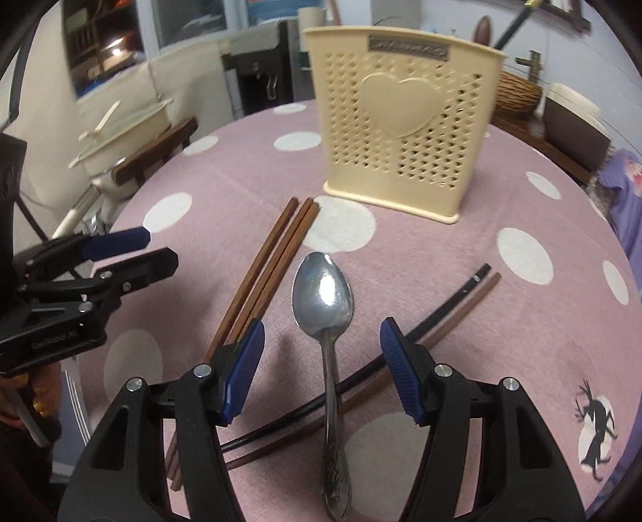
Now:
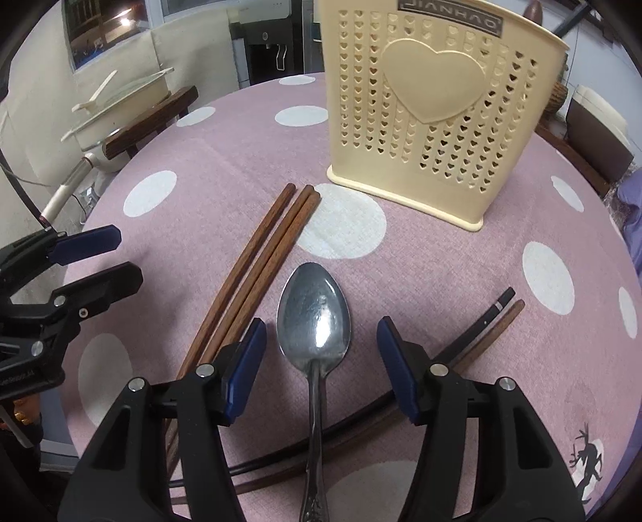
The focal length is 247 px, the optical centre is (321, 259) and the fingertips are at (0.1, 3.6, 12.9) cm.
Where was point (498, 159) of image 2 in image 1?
[461, 159]
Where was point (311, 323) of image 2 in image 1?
[320, 300]
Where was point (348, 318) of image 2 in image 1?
[349, 295]
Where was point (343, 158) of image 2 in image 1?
[335, 174]
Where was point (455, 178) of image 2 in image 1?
[428, 180]
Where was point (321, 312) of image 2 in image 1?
[327, 291]
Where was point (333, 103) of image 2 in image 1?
[325, 130]
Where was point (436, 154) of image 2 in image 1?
[410, 162]
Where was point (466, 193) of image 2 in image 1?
[438, 191]
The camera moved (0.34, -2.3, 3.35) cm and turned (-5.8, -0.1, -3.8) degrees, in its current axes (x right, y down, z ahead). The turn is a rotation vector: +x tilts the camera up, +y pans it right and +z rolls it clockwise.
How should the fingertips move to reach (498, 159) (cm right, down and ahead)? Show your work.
Match in image 1: (461, 159)
Lens distortion: too large to triangulate
Depth by eye: about 11.0 cm
Right of the camera: about 10.6 cm
Down from the camera: about -6.0 cm
Offset = (right, down, depth) - fingertips = (10.6, -6.0, 11.0) - (0.1, 3.6, 12.9) = (10.5, -9.6, -1.9) cm
Between the fingers? no
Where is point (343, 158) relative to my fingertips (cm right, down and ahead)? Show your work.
Match in image 1: (335, 174)
Lens distortion: too large to triangulate
Depth by eye: about 17.2 cm
Right of the camera: about 1.6 cm
Down from the camera: about -7.5 cm
Offset = (right, down, depth) - fingertips = (1.6, -7.5, 17.2) - (0.1, 3.6, 12.9) = (1.5, -11.1, 4.3) cm
Between the fingers? no
